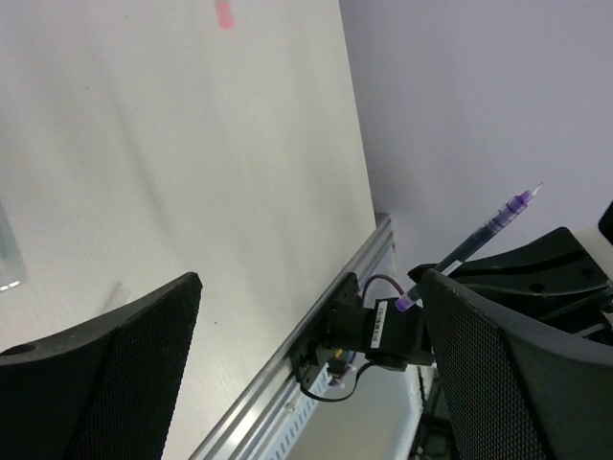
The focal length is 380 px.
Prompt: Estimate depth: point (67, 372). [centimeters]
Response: Roughly 6.8 cm

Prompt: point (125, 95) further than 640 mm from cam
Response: Nope

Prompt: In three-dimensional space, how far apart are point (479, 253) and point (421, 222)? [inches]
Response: Roughly 4.8 in

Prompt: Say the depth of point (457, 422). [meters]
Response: Roughly 0.112 m

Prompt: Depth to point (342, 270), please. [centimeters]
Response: Roughly 59.8 cm

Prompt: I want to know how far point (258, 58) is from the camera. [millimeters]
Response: Roughly 411 mm

